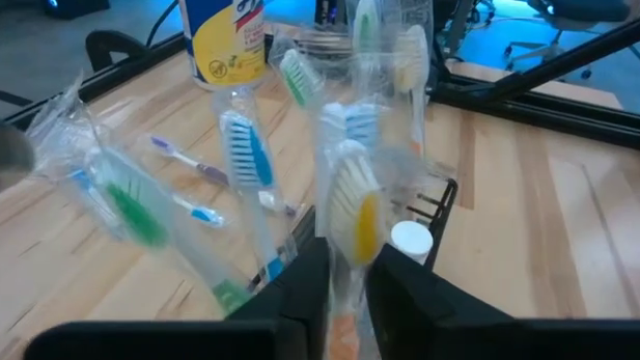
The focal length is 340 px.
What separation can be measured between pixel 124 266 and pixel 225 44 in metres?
0.30

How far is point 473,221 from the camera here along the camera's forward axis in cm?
33.5

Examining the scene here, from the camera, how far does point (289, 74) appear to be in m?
0.18

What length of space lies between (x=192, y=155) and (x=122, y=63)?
23.5cm

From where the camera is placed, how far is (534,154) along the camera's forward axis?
432mm

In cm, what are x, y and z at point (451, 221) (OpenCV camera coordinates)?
(13.0, 4.1, 33.2)

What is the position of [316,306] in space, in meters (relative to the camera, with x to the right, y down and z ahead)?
(-0.001, 0.024, 0.064)

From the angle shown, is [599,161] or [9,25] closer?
[599,161]

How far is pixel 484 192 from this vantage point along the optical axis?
1.210ft

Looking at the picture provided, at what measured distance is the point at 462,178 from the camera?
1.254ft

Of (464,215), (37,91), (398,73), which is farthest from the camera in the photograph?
(37,91)

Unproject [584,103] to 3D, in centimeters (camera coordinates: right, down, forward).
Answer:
(39.8, -11.6, 50.5)

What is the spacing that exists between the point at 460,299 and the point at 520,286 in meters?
0.27

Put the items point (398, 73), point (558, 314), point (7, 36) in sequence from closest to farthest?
point (398, 73)
point (558, 314)
point (7, 36)

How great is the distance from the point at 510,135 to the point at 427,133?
0.394 ft

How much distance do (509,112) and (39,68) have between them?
2741mm

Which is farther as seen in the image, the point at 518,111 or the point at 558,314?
the point at 518,111

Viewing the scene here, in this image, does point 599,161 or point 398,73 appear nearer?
point 398,73

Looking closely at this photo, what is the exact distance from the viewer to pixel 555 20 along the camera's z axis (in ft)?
8.35

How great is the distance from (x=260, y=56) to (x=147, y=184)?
428 mm

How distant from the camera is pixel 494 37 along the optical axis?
10.692 ft

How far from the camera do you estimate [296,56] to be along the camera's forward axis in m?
0.18

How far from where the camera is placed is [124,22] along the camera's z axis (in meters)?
2.85
